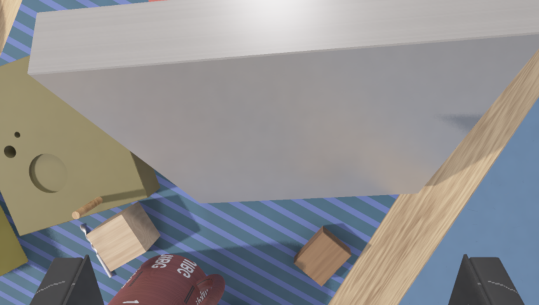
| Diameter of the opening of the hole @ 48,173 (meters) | 0.032 |
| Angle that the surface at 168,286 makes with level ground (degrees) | 90 |
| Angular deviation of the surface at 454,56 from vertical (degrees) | 29 |
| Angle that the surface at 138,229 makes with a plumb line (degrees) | 0 |
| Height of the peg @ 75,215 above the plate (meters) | 0.037 |
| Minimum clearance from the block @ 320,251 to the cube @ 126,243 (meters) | 0.117 |
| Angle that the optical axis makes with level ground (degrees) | 77 |
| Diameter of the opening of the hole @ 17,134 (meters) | 0.005 |
